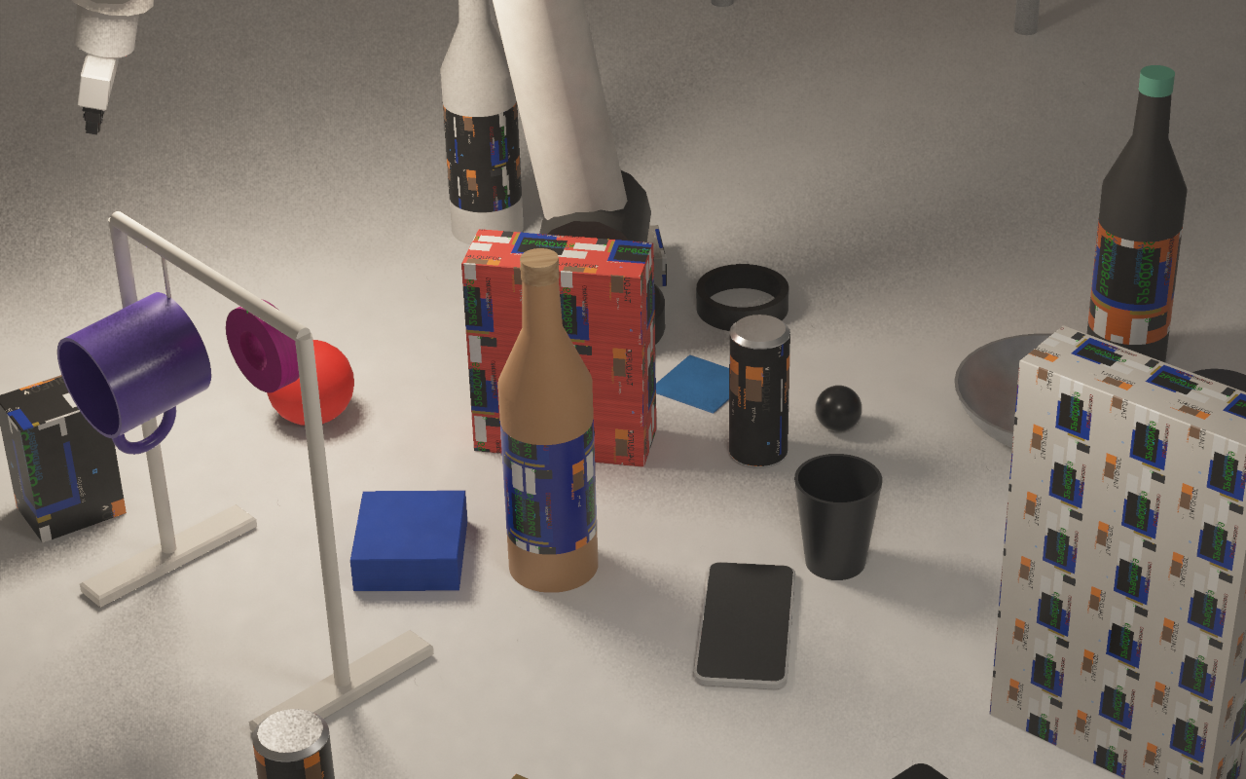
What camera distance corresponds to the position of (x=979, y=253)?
241.7 centimetres

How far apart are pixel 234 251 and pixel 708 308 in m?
0.516

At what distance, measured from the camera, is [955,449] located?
212.5 centimetres

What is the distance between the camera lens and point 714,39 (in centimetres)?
286.2

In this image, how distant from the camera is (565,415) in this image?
1.869 meters

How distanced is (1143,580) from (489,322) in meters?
0.656

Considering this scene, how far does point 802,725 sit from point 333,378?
1.911ft

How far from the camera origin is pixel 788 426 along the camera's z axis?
85.05 inches

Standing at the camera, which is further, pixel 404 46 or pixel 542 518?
pixel 404 46

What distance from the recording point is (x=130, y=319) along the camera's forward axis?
1.790 m

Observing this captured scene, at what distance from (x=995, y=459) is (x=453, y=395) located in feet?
1.670

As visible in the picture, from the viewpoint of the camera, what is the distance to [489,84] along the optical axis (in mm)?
2351

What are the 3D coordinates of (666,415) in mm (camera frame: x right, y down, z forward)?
(40, 24, 2181)

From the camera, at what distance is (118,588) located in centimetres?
196.2

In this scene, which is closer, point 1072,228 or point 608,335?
point 608,335

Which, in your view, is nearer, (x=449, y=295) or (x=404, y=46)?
(x=449, y=295)

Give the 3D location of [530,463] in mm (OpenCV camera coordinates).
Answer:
(-75, 59, 1893)

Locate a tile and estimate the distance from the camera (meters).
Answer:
(696, 384), 2.220 meters
